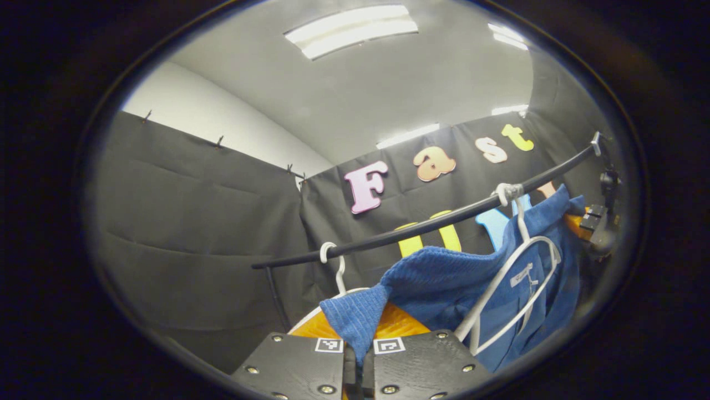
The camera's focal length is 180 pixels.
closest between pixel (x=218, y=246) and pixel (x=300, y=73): Pixel (x=218, y=246).
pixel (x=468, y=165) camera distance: 32.3 inches.
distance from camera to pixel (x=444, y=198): 33.9 inches.
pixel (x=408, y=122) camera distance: 84.6 inches.
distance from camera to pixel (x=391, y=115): 79.6 inches.
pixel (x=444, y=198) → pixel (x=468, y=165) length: 10.2 inches.
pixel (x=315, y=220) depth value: 44.0 inches.
